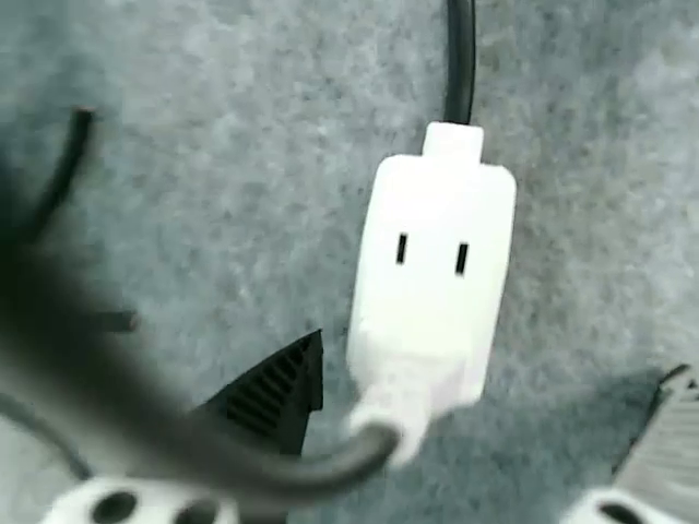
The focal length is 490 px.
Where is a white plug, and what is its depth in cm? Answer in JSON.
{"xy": [440, 215], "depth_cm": 9.9}
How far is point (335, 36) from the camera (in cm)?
10.8
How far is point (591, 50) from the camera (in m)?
0.099
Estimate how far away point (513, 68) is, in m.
0.103
